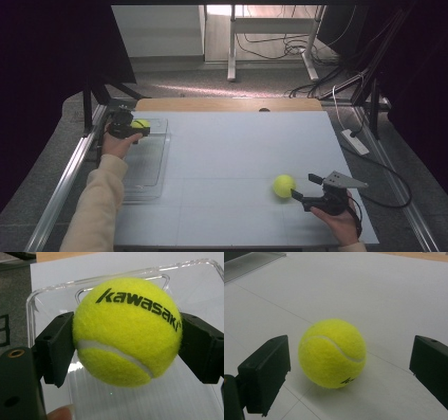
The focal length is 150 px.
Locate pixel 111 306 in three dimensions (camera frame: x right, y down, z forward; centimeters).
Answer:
(0.0, -1.5, 8.0)

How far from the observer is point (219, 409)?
14.9cm

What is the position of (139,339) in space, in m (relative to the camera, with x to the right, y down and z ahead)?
(0.014, 0.002, 0.076)

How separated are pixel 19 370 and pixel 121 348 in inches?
1.81

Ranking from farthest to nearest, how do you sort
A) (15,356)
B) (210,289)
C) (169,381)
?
(210,289) → (169,381) → (15,356)

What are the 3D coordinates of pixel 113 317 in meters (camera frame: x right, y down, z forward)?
(0.001, -0.009, 0.078)

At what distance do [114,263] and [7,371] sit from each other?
203 millimetres

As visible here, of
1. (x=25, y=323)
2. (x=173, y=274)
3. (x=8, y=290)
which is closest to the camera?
(x=173, y=274)

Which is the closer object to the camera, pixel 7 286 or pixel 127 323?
pixel 127 323

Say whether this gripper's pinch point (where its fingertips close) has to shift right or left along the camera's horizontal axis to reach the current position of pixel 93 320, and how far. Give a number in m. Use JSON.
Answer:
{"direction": "left", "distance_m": 0.017}

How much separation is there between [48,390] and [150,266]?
8.08 inches

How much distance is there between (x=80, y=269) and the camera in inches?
8.62

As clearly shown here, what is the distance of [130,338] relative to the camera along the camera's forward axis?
0.248 feet

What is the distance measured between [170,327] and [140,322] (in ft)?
0.063

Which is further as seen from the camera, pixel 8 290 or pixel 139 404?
pixel 8 290

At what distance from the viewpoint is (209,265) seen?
0.123 metres

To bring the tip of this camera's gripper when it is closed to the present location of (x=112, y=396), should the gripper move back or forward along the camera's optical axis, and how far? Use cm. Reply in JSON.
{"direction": "forward", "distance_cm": 4.7}

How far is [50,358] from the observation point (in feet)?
0.248

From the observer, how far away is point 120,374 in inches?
3.32

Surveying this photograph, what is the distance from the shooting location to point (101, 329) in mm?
79

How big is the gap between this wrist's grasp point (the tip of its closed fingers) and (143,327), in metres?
0.033

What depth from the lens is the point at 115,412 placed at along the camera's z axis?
0.488ft

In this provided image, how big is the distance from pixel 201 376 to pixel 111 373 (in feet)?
0.165

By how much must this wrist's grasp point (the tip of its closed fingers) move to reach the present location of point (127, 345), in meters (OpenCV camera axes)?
(0.001, 0.009, -0.031)

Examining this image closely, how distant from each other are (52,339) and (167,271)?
0.355 feet

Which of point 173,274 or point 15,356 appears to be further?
point 173,274

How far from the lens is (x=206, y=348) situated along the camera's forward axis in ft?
0.255
